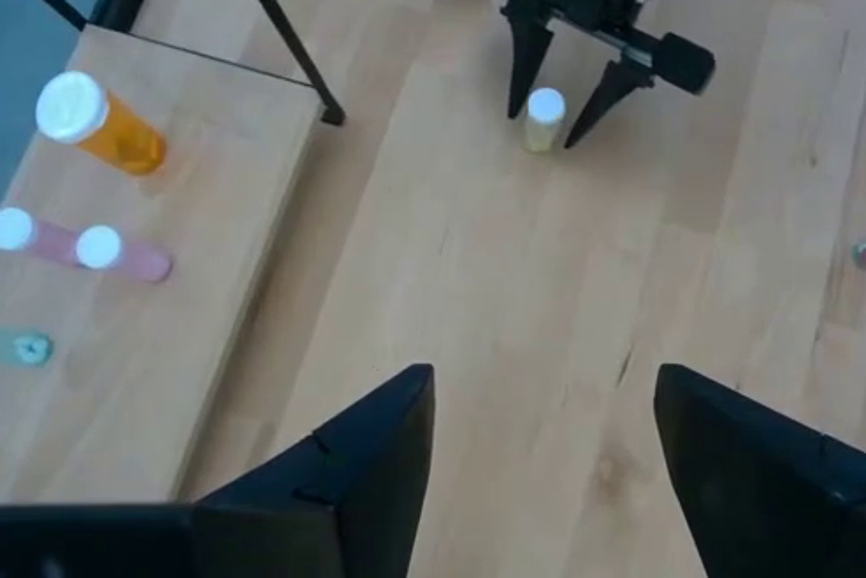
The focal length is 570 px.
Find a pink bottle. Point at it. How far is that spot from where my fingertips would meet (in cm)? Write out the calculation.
Where the fingertips would meet: at (544, 396), depth ~ 11.0 cm
Pink bottle: at (106, 253), depth ~ 34.5 cm
Forward = object depth - fingertip depth = 34.5 - 11.0 = 23.5 cm
Right of the fingertips ~ -24.6 cm
Down from the fingertips ~ -4.5 cm
Total distance = sqrt(forward**2 + right**2 + down**2) = sqrt(23.5**2 + (-24.6)**2 + (-4.5)**2) = 34.3 cm
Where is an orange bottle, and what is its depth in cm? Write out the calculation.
Pixel: (86, 118)
Opposite edges: (89, 151), (117, 96)
Size in the image = sqrt((117 - 89)**2 + (151 - 96)**2) = 62 px
Physical size ~ 4.0 cm
Depth = focal length * physical size / size in the image = 570 * 4.0 / 62 = 36.8 cm
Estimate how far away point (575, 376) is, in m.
0.44
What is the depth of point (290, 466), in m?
0.07
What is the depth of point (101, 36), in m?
0.43
